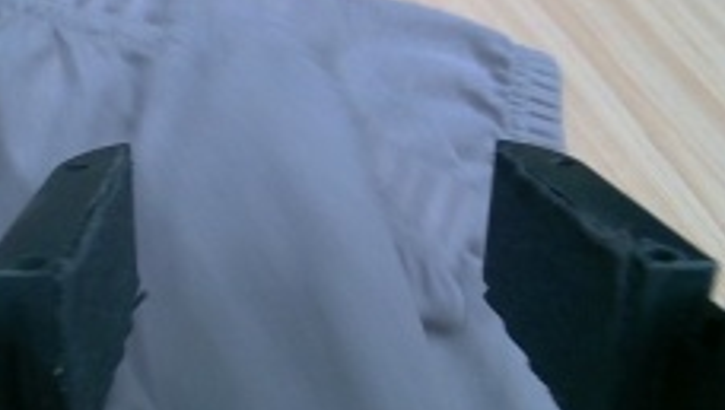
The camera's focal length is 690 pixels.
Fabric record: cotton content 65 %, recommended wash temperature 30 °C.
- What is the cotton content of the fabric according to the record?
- The cotton content of the fabric is 65 %.
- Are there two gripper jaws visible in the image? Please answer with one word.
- Yes
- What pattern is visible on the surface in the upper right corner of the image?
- The surface has a streaked wood-grain pattern.
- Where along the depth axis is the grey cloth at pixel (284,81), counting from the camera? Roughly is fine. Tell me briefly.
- Roughly 24 centimeters.
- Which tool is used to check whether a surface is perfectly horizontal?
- A spirit level
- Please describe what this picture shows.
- A greyish-blue garment with a gathered edge lies on a light wood-grain surface, between the two dark jaws of a gripper.
